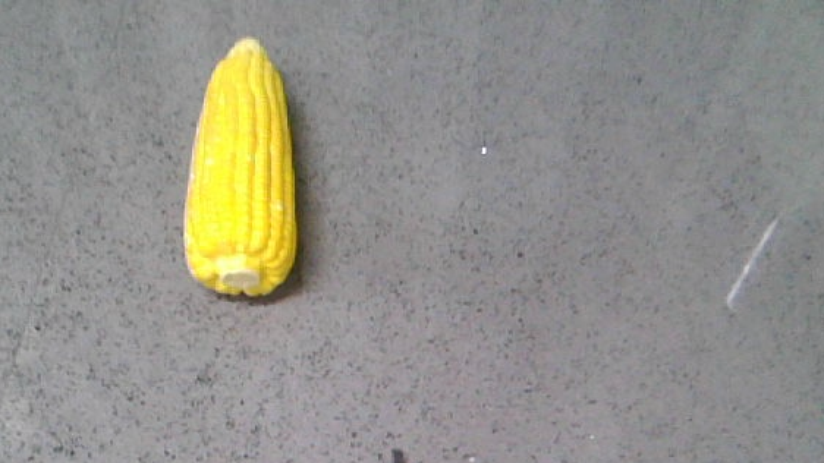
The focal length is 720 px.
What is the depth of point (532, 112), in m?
0.439
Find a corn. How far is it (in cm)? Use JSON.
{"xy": [242, 182], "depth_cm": 33.2}
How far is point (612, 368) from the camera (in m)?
0.331
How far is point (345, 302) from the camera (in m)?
0.349
